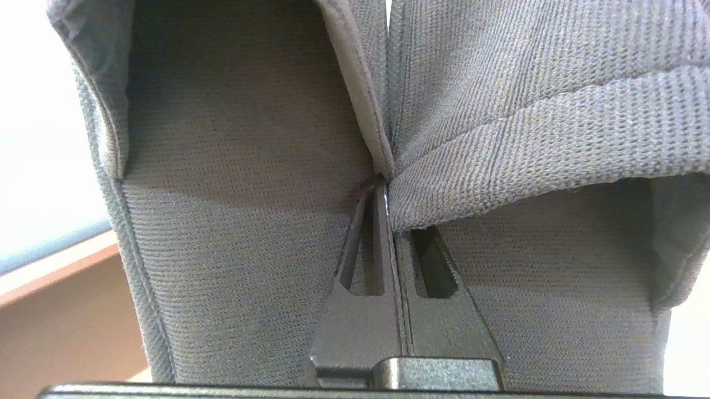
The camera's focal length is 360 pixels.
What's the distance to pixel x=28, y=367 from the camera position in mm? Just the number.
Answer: 635
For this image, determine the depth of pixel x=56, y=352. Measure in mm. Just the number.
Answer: 654
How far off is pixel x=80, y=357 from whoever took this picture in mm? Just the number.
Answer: 660
